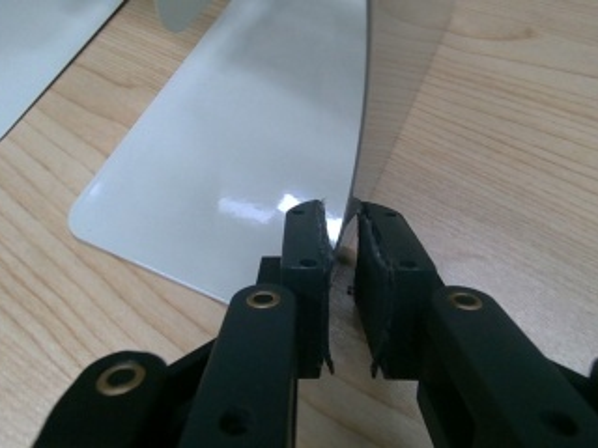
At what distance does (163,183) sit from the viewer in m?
0.133

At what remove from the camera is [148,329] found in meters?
0.111

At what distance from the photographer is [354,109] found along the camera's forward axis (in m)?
0.129

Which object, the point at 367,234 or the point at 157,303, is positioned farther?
the point at 157,303

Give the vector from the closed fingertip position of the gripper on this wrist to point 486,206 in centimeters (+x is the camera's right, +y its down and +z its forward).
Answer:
(4.4, -1.2, 0.5)

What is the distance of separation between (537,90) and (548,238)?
57mm

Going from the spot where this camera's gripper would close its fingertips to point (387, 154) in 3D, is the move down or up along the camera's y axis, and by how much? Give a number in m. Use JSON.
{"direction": "up", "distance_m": 0.029}

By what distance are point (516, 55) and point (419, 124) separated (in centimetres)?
4.9

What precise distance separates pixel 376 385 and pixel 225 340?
0.053 m

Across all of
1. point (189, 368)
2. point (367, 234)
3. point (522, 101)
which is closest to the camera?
point (189, 368)

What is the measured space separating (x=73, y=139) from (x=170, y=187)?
46 mm

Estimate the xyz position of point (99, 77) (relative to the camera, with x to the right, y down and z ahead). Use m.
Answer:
(-0.078, -0.058, 0.160)

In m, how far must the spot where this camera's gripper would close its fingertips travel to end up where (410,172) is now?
0.035

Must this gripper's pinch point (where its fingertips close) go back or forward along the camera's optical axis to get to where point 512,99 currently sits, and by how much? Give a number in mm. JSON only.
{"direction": "forward", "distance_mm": 23}

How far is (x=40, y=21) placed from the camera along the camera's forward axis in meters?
0.181

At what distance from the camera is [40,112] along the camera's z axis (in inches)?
6.06

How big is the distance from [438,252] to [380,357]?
0.046 metres

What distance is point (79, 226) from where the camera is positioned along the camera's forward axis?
0.420 feet

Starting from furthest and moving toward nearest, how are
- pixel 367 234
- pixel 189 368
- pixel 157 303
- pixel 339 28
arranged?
pixel 339 28 → pixel 157 303 → pixel 367 234 → pixel 189 368

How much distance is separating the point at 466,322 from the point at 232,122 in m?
0.102

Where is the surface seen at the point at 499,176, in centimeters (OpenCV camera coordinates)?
(6.1, -1.4, 12.2)

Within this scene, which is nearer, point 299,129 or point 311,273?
point 311,273

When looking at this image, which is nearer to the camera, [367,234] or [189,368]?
[189,368]

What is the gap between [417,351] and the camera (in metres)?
0.074

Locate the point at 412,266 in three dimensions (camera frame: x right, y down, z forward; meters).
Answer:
(0.021, 0.008, 0.075)

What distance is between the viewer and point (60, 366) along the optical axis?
0.108 meters

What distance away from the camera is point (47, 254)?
0.125 m
